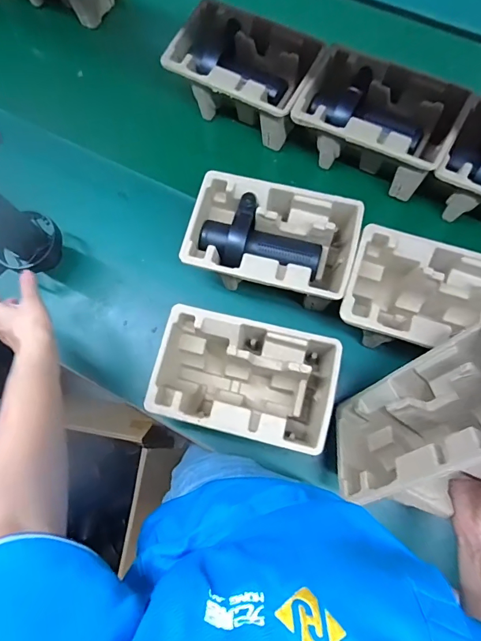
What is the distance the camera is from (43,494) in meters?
0.334

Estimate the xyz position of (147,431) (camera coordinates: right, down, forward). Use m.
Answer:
(-0.226, 0.269, 0.957)

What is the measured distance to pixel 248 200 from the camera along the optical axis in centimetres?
57.3

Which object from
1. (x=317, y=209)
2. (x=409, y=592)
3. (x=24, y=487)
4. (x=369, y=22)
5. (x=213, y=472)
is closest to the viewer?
(x=409, y=592)

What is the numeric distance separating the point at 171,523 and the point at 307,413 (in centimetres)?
25.3

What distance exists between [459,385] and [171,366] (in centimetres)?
35.2

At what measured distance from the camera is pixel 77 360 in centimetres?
63.8

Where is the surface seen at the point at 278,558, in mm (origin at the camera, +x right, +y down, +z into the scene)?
(21, 131, 219)

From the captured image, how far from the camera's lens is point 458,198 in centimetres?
60.8

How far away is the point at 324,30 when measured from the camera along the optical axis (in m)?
0.955

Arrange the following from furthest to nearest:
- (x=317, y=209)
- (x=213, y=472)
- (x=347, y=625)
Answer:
(x=317, y=209)
(x=213, y=472)
(x=347, y=625)

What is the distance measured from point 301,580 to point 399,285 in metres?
0.473

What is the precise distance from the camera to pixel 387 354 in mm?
601

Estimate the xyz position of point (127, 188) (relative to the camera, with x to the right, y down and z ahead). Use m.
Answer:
(-0.203, -0.235, 0.712)

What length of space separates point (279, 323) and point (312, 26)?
2.486ft

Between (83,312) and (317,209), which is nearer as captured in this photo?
(317,209)

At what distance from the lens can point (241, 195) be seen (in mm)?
568

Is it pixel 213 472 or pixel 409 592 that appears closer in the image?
pixel 409 592

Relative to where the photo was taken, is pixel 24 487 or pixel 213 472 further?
pixel 213 472

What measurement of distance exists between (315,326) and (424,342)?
0.173 meters

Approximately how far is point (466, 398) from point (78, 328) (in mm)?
552

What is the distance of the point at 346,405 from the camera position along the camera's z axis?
553mm

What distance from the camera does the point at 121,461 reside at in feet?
3.689
